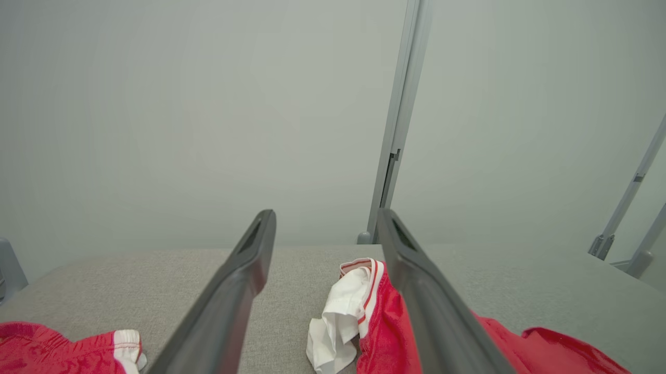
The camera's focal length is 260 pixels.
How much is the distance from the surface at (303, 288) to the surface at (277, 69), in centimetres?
48.0 cm
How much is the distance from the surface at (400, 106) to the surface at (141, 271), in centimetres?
65.8 cm
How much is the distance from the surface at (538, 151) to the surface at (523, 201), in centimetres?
17.8 cm
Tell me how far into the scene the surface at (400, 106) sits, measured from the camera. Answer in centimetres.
67.9 cm
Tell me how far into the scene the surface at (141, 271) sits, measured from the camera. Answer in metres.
0.367 m
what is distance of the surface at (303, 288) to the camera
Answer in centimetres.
35.5 cm
